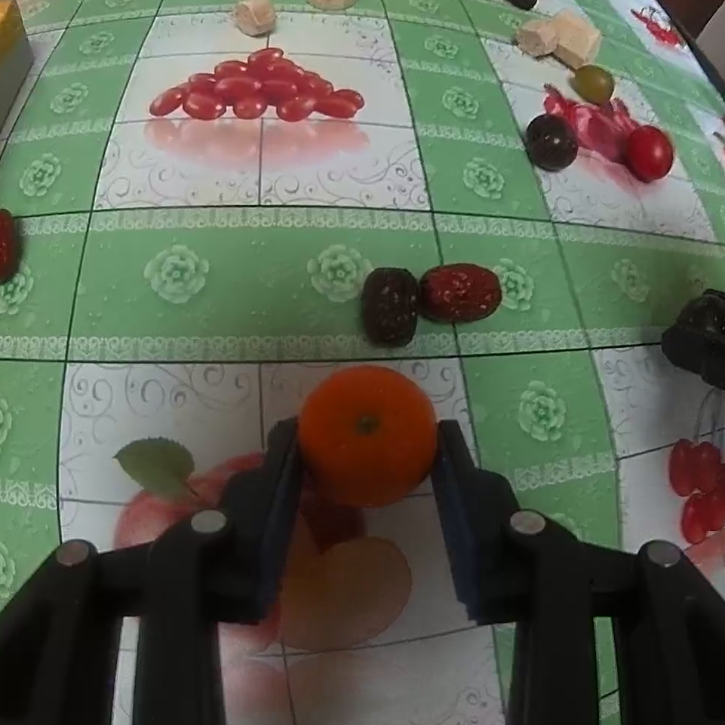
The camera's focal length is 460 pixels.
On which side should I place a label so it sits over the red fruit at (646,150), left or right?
Right.
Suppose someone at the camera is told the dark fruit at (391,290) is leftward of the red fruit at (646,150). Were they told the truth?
Yes.
